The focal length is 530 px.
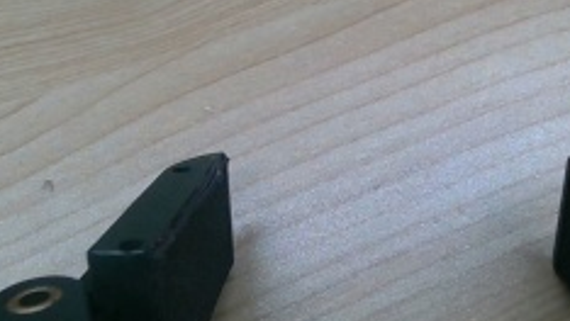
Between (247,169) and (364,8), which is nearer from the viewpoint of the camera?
(247,169)

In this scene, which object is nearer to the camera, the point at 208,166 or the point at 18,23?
the point at 208,166

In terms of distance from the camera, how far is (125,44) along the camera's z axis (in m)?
0.138

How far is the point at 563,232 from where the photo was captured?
0.086m

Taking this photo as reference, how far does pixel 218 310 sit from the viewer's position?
0.336 ft

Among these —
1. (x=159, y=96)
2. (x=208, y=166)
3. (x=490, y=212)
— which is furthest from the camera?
(x=159, y=96)

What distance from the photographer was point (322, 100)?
124mm

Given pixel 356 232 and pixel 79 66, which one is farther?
pixel 79 66

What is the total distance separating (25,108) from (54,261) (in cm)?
4.1

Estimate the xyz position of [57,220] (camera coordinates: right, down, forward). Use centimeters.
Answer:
(-4.7, 1.2, 11.5)

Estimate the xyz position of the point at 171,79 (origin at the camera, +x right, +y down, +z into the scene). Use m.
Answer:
(-0.027, -0.020, 0.131)

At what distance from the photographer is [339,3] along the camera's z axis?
14.0cm

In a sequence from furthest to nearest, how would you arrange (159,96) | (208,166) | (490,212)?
1. (159,96)
2. (490,212)
3. (208,166)

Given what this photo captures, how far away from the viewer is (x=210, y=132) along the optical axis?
0.122m

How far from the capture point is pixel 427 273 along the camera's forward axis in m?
0.102

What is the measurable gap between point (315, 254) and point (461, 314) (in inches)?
1.20

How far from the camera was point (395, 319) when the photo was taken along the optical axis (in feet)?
0.321

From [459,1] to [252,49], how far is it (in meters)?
0.057

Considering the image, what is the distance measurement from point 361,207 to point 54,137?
71 mm

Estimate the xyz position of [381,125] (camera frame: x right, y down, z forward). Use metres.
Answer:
(0.022, -0.008, 0.120)

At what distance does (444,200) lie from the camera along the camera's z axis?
0.109 meters

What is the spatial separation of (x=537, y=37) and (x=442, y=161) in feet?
0.154
